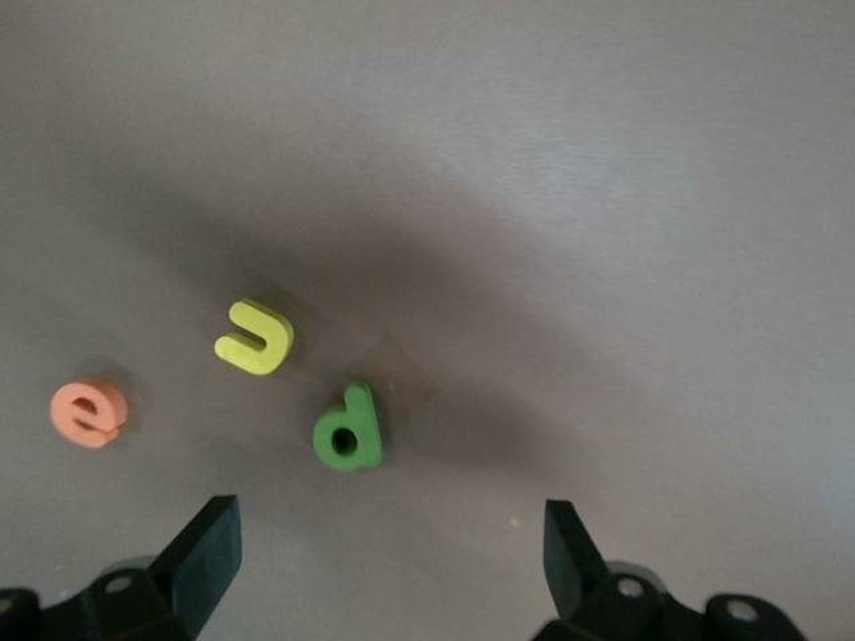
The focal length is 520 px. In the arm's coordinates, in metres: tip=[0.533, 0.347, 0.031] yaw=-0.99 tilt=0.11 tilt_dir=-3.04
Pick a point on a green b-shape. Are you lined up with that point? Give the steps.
Green b-shape: pixel (349, 444)
Spot straight below the gripper: (407, 453)
Error right in the image ≈ -0.022 m
Error up in the image ≈ 0.004 m
Image right, in the arm's axes = (cos(yaw), sin(yaw)) = (cos(-0.99), sin(-0.99)) = (0.549, -0.836)
Image up, in the arm's axes = (-sin(yaw), cos(yaw)) = (0.836, 0.549)
Move = error right × image right + error up × image up = -0.022 × (0.549, -0.836) + 0.004 × (0.836, 0.549) = (-0.009, 0.021) m
Target = tip + move = (0.533, 0.347) + (-0.009, 0.021) = (0.524, 0.368) m
Distance to move = √((-0.009)² + 0.021²) = 0.023 m
Lined up (within 0.02 m)? 0.023 ≥ 0.02, so no
